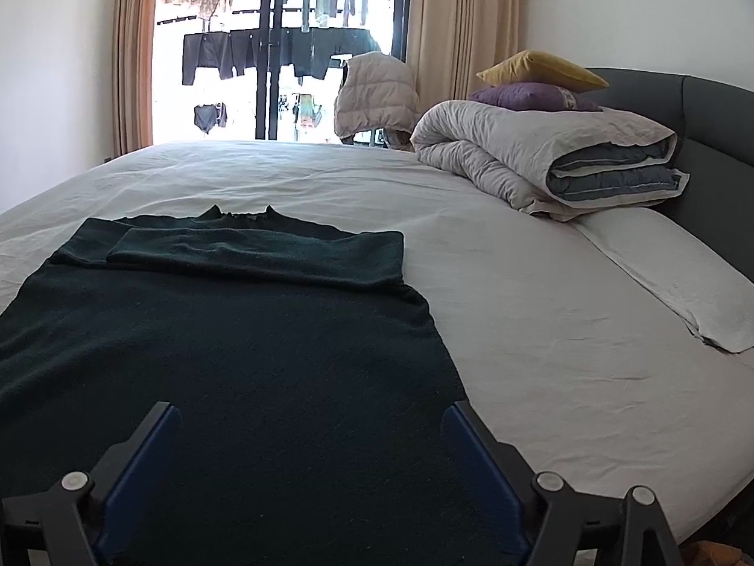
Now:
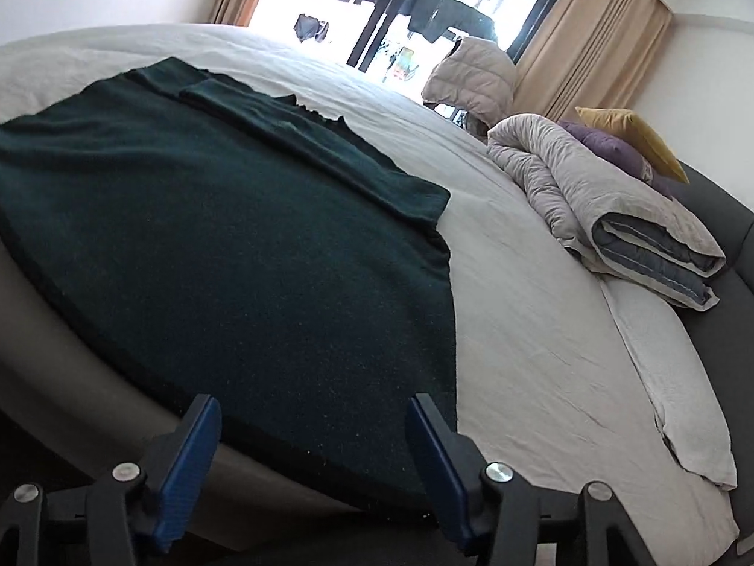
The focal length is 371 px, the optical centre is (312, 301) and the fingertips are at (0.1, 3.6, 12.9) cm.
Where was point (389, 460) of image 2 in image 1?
[446, 556]
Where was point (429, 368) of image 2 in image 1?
[450, 444]
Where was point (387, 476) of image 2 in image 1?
out of view
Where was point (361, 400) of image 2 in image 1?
[395, 514]
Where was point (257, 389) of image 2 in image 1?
[292, 552]
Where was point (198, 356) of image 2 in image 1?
[226, 546]
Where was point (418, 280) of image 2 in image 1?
[407, 351]
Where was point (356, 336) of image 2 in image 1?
[366, 452]
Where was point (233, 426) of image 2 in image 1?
out of view
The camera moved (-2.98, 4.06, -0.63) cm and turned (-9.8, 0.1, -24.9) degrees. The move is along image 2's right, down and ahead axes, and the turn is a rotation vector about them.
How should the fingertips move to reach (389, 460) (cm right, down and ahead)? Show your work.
Match in image 1: (446, 556)
Lens distortion: too large to triangulate
Estimated depth ~ 18.4 cm
Right of the camera ~ 4.2 cm
Down from the camera ~ 8.5 cm
Offset = (right, down, depth) - fingertips = (4.2, 8.5, 18.4) - (0.1, 3.6, 12.9) = (4.1, 4.9, 5.5) cm
Between the fingers? no
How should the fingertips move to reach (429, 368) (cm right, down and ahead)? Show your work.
Match in image 1: (450, 444)
Lens distortion: too large to triangulate
Estimated depth ~ 24.9 cm
Right of the camera ~ 8.2 cm
Down from the camera ~ 4.7 cm
Offset = (right, down, depth) - fingertips = (8.2, 4.7, 24.9) - (0.1, 3.6, 12.9) = (8.1, 1.1, 12.0) cm
Between the fingers? no
